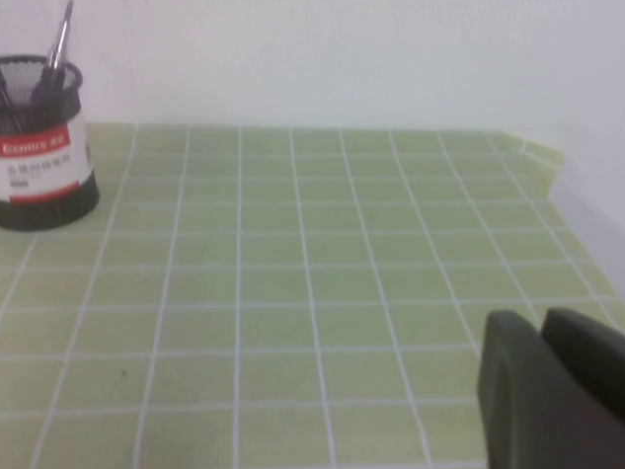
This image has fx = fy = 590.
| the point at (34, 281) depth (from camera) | 0.404 m |
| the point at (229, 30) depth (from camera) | 0.558 m |
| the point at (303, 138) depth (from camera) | 0.604 m |
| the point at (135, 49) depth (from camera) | 0.563 m |
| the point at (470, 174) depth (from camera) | 0.570 m |
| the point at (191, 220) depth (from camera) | 0.479 m |
